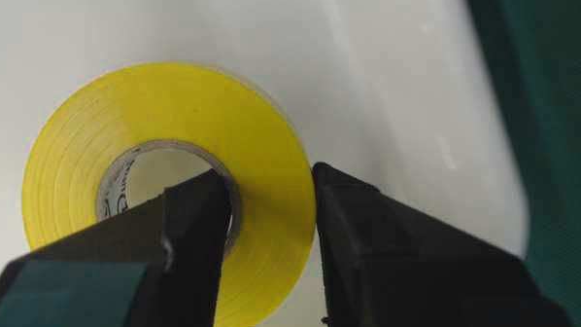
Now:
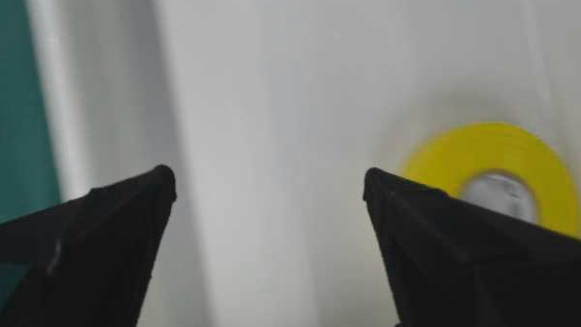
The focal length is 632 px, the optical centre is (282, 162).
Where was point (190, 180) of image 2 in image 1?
out of view
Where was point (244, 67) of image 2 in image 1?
out of view
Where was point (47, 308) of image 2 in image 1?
on the gripper
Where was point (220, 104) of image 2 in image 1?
out of view
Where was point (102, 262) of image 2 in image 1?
on the gripper
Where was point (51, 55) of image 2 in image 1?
out of view
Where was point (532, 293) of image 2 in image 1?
on the gripper
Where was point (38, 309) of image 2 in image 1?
on the gripper
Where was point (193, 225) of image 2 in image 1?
out of view
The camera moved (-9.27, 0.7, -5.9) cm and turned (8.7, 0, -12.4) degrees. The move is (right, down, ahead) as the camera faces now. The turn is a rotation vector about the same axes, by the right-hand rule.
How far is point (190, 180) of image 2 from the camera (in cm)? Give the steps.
Same point in image 1: out of view, so can't triangulate
Depth by eye ~ 24.6 cm
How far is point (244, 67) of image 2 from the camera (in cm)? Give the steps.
Same point in image 1: out of view, so can't triangulate
Depth by eye ~ 25.3 cm
